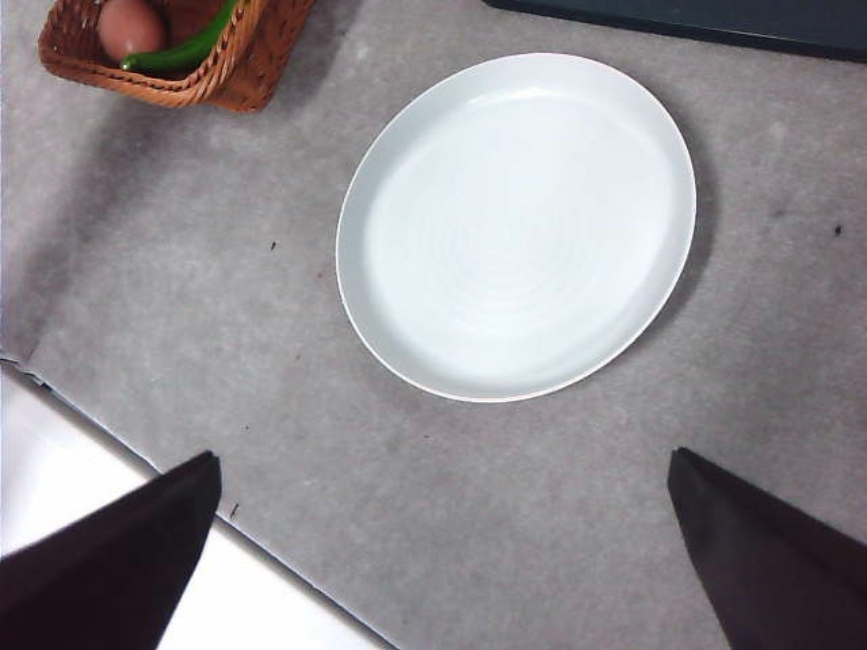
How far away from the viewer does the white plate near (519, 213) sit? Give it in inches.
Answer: 12.6 inches.
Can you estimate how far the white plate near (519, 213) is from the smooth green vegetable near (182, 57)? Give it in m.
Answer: 0.247 meters.
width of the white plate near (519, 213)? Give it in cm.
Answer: 18.5 centimeters.
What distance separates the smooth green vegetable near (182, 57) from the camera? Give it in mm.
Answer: 393 millimeters.
